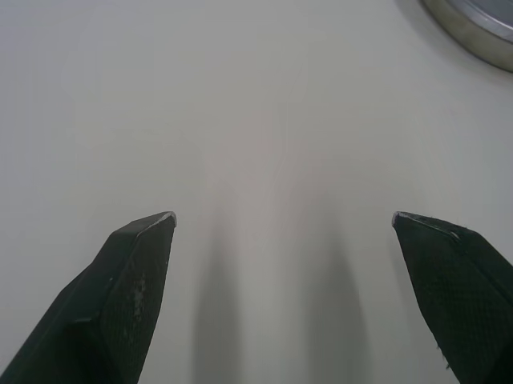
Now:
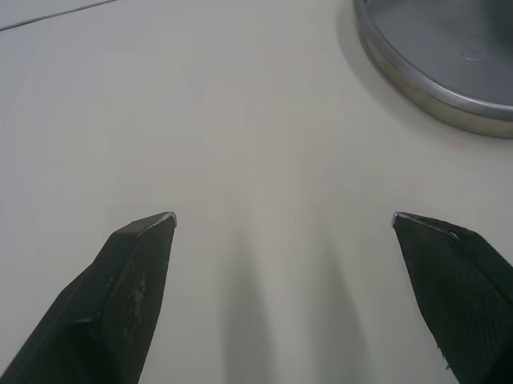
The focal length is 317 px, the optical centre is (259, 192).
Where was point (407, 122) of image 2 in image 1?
[448, 50]
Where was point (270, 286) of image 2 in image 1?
[299, 185]
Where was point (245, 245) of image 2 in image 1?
[276, 146]
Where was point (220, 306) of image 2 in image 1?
[248, 198]
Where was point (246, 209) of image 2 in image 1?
[279, 114]
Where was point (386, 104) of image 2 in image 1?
[428, 32]
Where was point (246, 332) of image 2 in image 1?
[272, 223]
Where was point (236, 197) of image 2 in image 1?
[269, 102]
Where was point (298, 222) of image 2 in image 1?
[331, 130]
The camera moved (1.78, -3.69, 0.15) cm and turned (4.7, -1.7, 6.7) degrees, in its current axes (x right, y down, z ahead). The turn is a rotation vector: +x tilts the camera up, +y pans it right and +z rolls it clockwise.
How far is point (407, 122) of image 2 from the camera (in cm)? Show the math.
Match in image 1: (448, 50)
Lens distortion: small
Corrected for the turn = (448, 50) rotated by (-4.7, 1.7, -6.7) degrees = (438, 57)
Shift in y = 57 − 122 = -65 px
Pixels from centre = 57 − 192 = -135 px
Depth = (focal length × move down − pixels from centre × move ahead) / shift = (317 × (-3.69) − (-135) × 0.15) / (-65) = (-1169.73 − (-20.25)) / (-65) = -1149.48 / (-65) = 17.7 cm
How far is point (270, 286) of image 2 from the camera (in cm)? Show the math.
Match in image 1: (299, 185)
Lens distortion: small
Corrected for the turn = (299, 185) rotated by (-4.7, 1.7, -6.7) degrees = (309, 206)
Shift in y = 206 − 286 = -80 px
Pixels from centre = 206 − 192 = 14 px
Depth = (focal length × move down − pixels from centre × move ahead) / shift = (317 × (-3.69) − 14 × 0.15) / (-80) = (-1169.73 − 2.1) / (-80) = -1171.83 / (-80) = 14.6 cm
